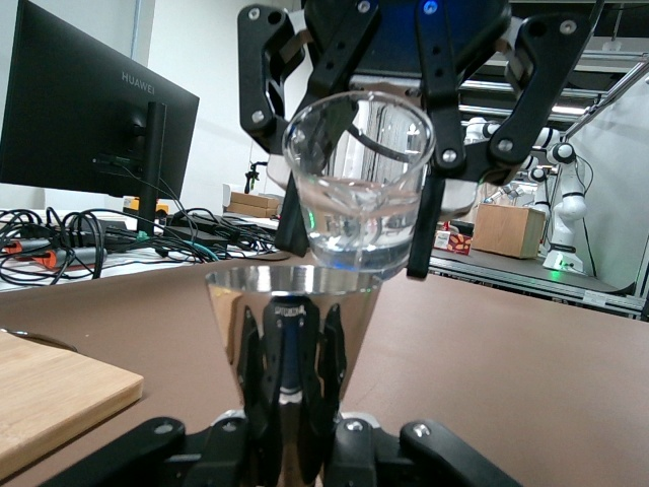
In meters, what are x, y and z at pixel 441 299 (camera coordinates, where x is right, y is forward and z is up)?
(0.250, 0.866, -0.115)

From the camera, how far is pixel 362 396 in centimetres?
36.9

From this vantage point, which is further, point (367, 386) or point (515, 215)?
point (515, 215)

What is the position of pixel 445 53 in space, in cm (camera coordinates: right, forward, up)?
(5.2, 17.4, 8.7)

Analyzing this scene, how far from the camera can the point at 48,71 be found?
2.363 feet

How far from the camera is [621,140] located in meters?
2.261

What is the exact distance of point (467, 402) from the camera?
1.295ft

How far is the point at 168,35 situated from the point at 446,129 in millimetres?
3351

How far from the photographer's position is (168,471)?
0.347 feet

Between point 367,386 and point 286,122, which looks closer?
point 286,122

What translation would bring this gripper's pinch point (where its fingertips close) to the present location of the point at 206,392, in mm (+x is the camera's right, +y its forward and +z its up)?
(-92, 164, -59)

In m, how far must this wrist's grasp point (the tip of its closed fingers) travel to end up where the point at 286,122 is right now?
0.124

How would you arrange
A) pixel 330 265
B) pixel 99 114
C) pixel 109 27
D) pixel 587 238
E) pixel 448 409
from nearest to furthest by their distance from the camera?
pixel 330 265, pixel 448 409, pixel 99 114, pixel 587 238, pixel 109 27

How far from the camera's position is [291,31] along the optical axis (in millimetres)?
198

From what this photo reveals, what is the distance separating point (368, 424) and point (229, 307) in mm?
56

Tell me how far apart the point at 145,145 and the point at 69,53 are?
22.9cm

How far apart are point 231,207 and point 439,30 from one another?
252.4 centimetres

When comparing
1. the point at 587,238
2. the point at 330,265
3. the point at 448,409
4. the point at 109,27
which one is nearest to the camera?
the point at 330,265

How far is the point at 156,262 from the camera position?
0.758 meters

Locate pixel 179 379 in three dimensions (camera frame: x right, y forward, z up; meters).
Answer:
(-0.130, 0.342, -0.116)

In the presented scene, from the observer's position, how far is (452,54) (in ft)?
0.574

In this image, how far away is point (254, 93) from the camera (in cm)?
18.7

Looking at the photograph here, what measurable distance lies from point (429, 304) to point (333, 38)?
68.2cm

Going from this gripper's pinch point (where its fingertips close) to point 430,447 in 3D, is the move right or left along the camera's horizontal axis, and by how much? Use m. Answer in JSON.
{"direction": "right", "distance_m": 0.038}

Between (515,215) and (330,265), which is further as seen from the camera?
(515,215)

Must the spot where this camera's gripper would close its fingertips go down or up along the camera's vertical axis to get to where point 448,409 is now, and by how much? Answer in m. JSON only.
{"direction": "down", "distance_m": 0.092}

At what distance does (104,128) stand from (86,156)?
77 millimetres
